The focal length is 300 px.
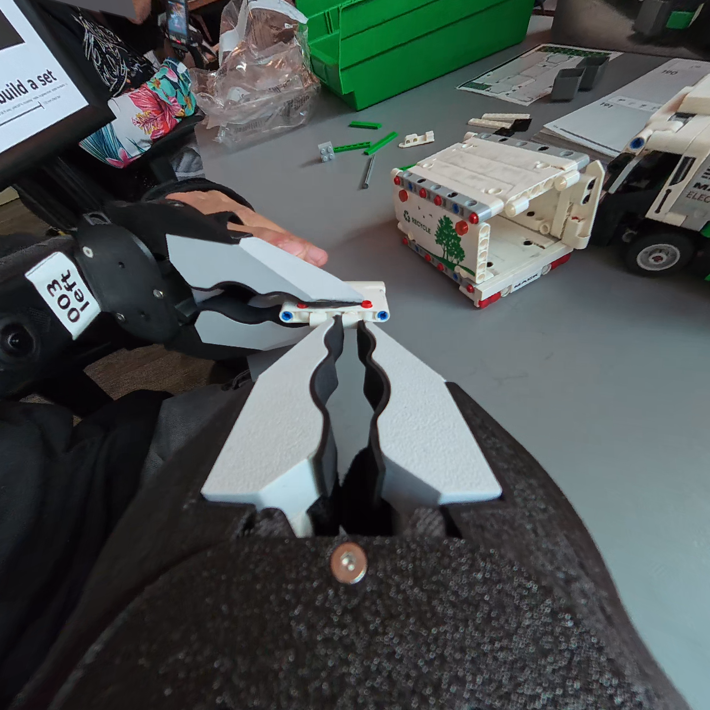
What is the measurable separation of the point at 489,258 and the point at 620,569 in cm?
17.4

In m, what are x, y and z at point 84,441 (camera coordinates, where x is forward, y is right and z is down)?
(0.287, -0.258, 0.082)

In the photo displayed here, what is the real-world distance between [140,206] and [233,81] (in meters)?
0.44

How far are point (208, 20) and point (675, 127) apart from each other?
3062mm

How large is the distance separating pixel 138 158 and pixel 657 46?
97.3 centimetres

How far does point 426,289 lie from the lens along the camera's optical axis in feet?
0.73

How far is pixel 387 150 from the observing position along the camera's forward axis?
349mm

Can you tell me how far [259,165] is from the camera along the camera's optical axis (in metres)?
0.40

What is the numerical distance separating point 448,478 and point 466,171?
19.3 cm

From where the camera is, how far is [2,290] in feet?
0.42

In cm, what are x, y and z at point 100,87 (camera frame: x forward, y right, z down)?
(69.9, -59.1, -62.4)

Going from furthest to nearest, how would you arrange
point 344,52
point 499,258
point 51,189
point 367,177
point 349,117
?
point 51,189 > point 349,117 > point 344,52 > point 367,177 > point 499,258

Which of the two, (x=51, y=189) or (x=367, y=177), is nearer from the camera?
(x=367, y=177)

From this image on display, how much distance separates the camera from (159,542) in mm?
56

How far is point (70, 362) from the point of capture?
0.34m

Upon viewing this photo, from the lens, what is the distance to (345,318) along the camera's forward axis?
0.485 feet

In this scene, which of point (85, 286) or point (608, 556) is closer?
point (608, 556)

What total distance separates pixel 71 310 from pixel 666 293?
0.34 meters

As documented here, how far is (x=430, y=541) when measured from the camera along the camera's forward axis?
0.171ft

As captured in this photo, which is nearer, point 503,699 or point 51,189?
point 503,699

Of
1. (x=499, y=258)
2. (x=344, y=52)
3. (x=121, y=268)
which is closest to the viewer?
(x=121, y=268)

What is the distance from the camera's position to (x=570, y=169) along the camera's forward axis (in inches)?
6.41

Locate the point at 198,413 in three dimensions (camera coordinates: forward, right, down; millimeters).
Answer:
(346, -180, 67)
